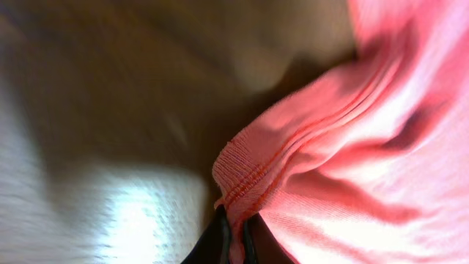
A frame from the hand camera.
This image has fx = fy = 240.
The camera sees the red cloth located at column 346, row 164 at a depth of 0.133 metres.
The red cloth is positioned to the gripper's right.
